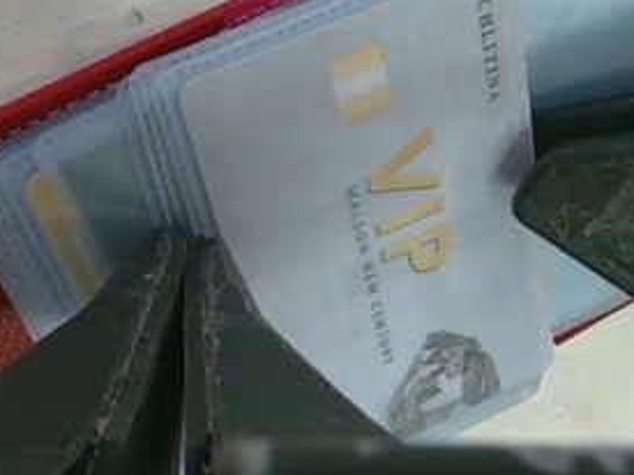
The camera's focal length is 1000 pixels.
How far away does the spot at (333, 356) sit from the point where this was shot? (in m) 0.173 m from the camera.
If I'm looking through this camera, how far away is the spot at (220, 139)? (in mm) It's roughly 142 mm from the lens.
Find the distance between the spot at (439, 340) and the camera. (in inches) Its depth is about 7.2 in.
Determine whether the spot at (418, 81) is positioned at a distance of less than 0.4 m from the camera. yep
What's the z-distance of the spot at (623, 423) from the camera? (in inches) It's about 10.1 in away.
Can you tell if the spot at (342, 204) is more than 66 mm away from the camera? yep
